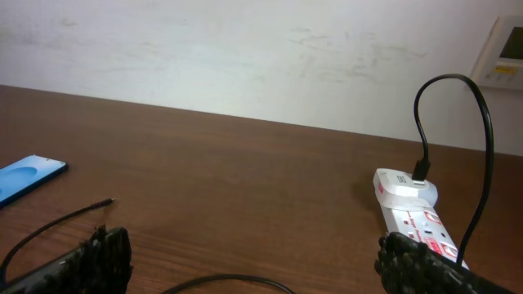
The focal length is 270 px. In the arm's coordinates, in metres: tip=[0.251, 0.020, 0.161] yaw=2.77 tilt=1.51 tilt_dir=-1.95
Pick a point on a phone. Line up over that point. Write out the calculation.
Phone: pixel (22, 175)
Spot straight below the gripper: below the picture
Error right in the picture ≈ -0.326 m
Error up in the picture ≈ 0.240 m
Picture right, in the arm's axes = (cos(yaw), sin(yaw)) = (cos(2.77), sin(2.77)) = (-0.932, 0.363)
Picture up, in the arm's axes = (-sin(yaw), cos(yaw)) = (-0.363, -0.932)
Move = error right · picture right + error up · picture up = -0.326 · (-0.932, 0.363) + 0.240 · (-0.363, -0.932) = (0.217, -0.342) m
New position = tip + move = (0.251, 0.020) + (0.217, -0.342) = (0.468, -0.322) m
Length of the move = √(0.217² + (-0.342)²) = 0.405 m
Lined up before moving (within 0.02 m)? 0.405 ≥ 0.02, so no
